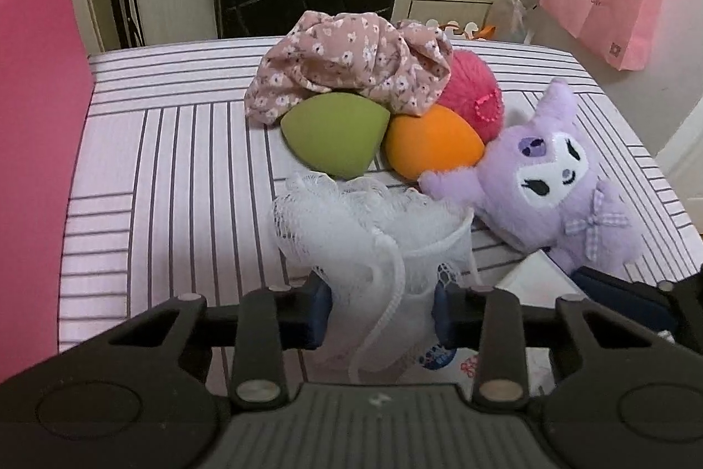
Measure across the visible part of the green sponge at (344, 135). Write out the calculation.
Physical size ≈ 4.6 cm
Endpoints: (287, 113), (377, 148)
Apparent size = √((377 − 287)² + (148 − 113)²) = 97 px
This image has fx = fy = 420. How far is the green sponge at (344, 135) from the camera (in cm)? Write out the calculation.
Distance = focal length × physical size ÷ apparent size = 420 × 4.6 ÷ 97 = 19.9 cm
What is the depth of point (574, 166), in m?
0.186
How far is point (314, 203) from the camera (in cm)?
13.4
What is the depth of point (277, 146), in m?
0.210
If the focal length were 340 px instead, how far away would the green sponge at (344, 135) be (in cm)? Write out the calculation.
Distance = focal length × physical size ÷ apparent size = 340 × 4.6 ÷ 97 = 16.1 cm
